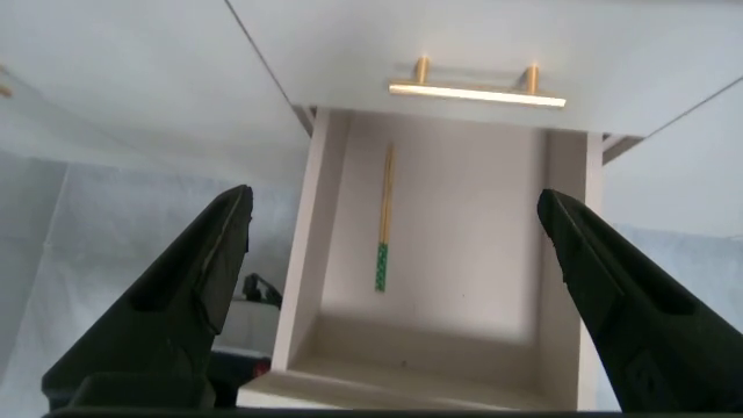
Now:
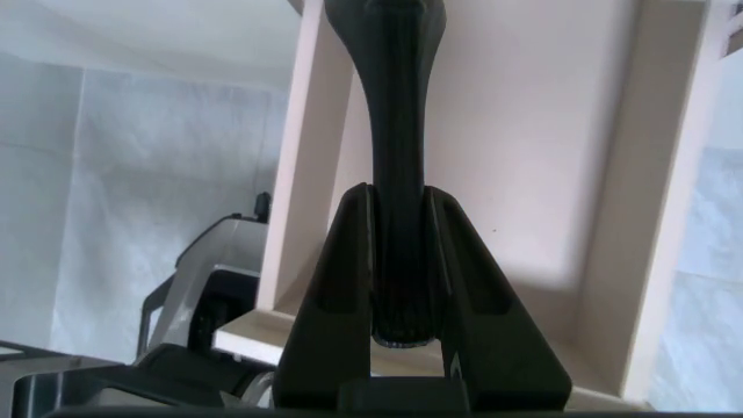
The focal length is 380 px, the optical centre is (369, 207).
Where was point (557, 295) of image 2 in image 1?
[519, 348]
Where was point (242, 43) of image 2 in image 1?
[249, 148]
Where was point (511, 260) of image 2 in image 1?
[481, 320]
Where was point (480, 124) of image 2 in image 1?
[445, 211]
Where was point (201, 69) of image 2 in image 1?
[198, 165]
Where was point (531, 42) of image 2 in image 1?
[477, 150]
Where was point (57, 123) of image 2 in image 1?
[35, 213]
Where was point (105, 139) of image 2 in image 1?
[81, 228]
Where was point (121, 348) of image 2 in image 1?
out of view
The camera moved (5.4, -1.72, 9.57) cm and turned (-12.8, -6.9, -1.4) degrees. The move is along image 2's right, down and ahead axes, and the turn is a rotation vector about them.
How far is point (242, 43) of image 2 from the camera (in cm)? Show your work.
Match in image 1: (249, 148)
Lens distortion: small
Corrected for the turn = (249, 148) rotated by (12.8, 6.9, 1.4) degrees = (295, 57)
Shift in x = 295 - 242 = 53 px
Pixels from centre = 295 - 369 = -74 px
Depth = (focal length * move right - pixels from centre * move ahead) / shift = (380 * 5.4 - (-74) * 9.57) / 53 = (2052 - (-708.18)) / 53 = 2760.18 / 53 = 52.1 cm
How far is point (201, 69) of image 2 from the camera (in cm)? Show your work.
Match in image 1: (198, 165)
Lens distortion: small
Corrected for the turn = (198, 165) rotated by (12.8, 6.9, 1.4) degrees = (246, 76)
Shift in x = 246 - 201 = 45 px
Pixels from centre = 246 - 369 = -123 px
Depth = (focal length * move right - pixels from centre * move ahead) / shift = (380 * 5.4 - (-123) * 9.57) / 45 = (2052 - (-1177.11)) / 45 = 3229.11 / 45 = 71.8 cm
